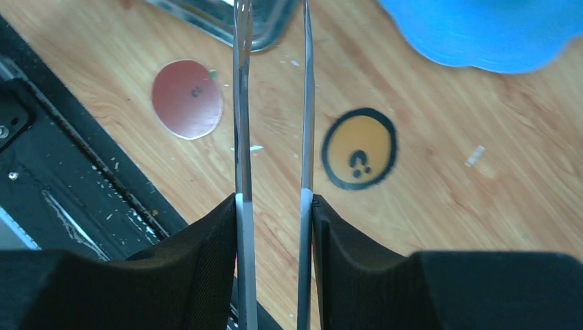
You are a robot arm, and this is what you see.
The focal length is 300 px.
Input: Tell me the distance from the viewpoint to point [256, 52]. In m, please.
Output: Around 0.320 m.
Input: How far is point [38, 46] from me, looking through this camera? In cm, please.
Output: Around 33.0 cm.
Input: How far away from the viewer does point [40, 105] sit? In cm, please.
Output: Depth: 33.8 cm.
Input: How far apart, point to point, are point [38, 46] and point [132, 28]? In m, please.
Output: About 0.111 m, straight-line.
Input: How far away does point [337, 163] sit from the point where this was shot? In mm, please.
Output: 326 mm or so.
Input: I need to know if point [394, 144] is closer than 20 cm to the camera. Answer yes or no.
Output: No.
